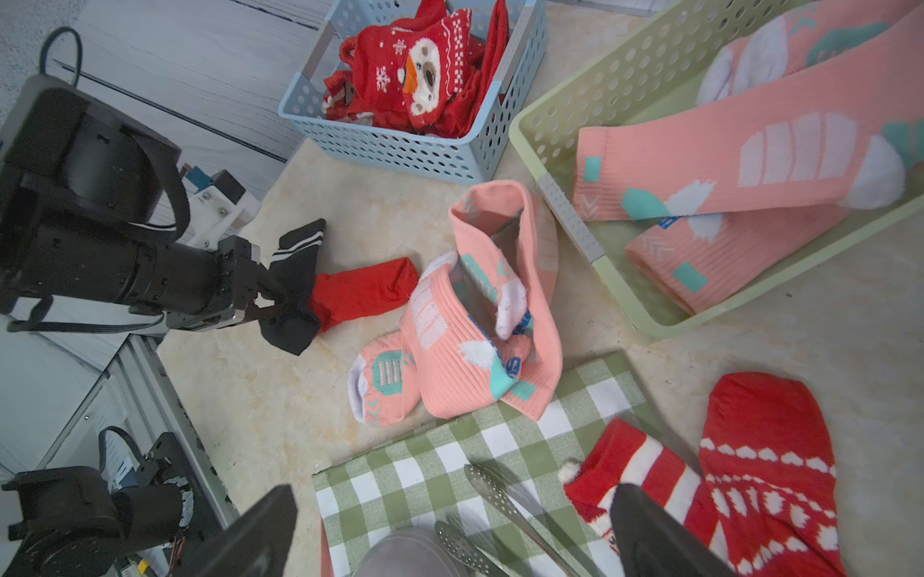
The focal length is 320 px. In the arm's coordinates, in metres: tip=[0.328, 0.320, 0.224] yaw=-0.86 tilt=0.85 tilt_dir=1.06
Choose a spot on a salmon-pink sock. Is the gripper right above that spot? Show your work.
Salmon-pink sock: pixel (806, 141)
Where the gripper would land: (543, 449)
Offset right in the image ≈ 0.193 m
Offset up in the image ≈ 0.187 m
Image right, in the arm's axes = (cos(yaw), sin(yaw)) = (cos(-0.86), sin(-0.86)) = (0.652, -0.758)
Image up, in the arm's axes = (-sin(yaw), cos(yaw)) = (0.758, 0.652)
Move = offset right · image right + offset up · image up = 0.193 · (0.652, -0.758) + 0.187 · (0.758, 0.652) = (0.268, -0.024) m
Goal = tip + move = (0.328, 0.320) + (0.268, -0.024) = (0.596, 0.296) m
Length of the move = √(0.268² + (-0.024)²) = 0.269 m
Lined up (within 0.02 m)? 0.269 ≥ 0.02, so no
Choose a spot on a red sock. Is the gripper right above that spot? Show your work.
Red sock: pixel (370, 291)
Where the gripper would land: (543, 449)
Offset right in the image ≈ -0.183 m
Offset up in the image ≈ 0.152 m
Image right, in the arm's axes = (cos(yaw), sin(yaw)) = (cos(-0.86), sin(-0.86)) = (0.652, -0.758)
Image up, in the arm's axes = (-sin(yaw), cos(yaw)) = (0.758, 0.652)
Move = offset right · image right + offset up · image up = -0.183 · (0.652, -0.758) + 0.152 · (0.758, 0.652) = (-0.004, 0.238) m
Goal = tip + move = (0.328, 0.320) + (-0.004, 0.238) = (0.324, 0.558) m
Length of the move = √((-0.004)² + 0.238²) = 0.238 m
Lined up (within 0.02 m)? 0.238 ≥ 0.02, so no
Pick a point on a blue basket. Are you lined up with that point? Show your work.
Blue basket: pixel (463, 159)
Where the gripper would land: (543, 449)
Offset right in the image ≈ -0.052 m
Offset up in the image ≈ 0.251 m
Image right, in the arm's axes = (cos(yaw), sin(yaw)) = (cos(-0.86), sin(-0.86)) = (0.652, -0.758)
Image up, in the arm's axes = (-sin(yaw), cos(yaw)) = (0.758, 0.652)
Move = offset right · image right + offset up · image up = -0.052 · (0.652, -0.758) + 0.251 · (0.758, 0.652) = (0.156, 0.203) m
Goal = tip + move = (0.328, 0.320) + (0.156, 0.203) = (0.484, 0.523) m
Length of the move = √(0.156² + 0.203²) = 0.256 m
Lined up (within 0.02 m)? 0.256 ≥ 0.02, so no
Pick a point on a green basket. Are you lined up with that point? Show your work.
Green basket: pixel (640, 85)
Where the gripper would land: (543, 449)
Offset right in the image ≈ 0.112 m
Offset up in the image ≈ 0.288 m
Image right, in the arm's axes = (cos(yaw), sin(yaw)) = (cos(-0.86), sin(-0.86)) = (0.652, -0.758)
Image up, in the arm's axes = (-sin(yaw), cos(yaw)) = (0.758, 0.652)
Move = offset right · image right + offset up · image up = 0.112 · (0.652, -0.758) + 0.288 · (0.758, 0.652) = (0.291, 0.103) m
Goal = tip + move = (0.328, 0.320) + (0.291, 0.103) = (0.619, 0.423) m
Length of the move = √(0.291² + 0.103²) = 0.309 m
Lined up (within 0.02 m)? 0.309 ≥ 0.02, so no
